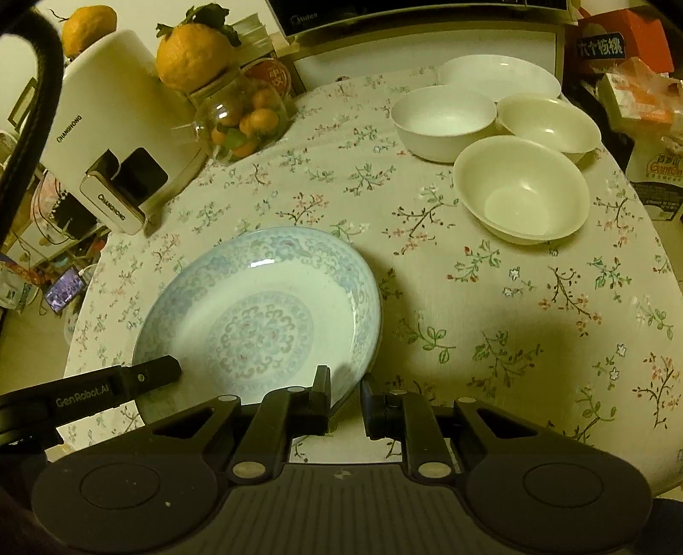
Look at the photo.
Operator: Determine the distance from pixel [343, 454] to the white appliance at [107, 128].
Robot: 46.7 cm.
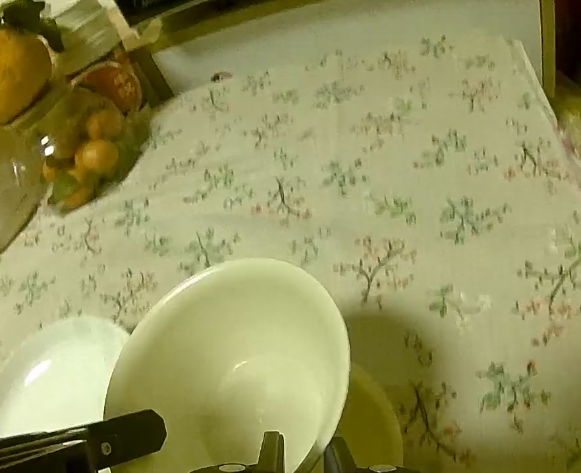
Operator: Determine the distance from the plate at [48, 380] to the tilted bowl at [232, 346].
Robot: 20.7 cm.
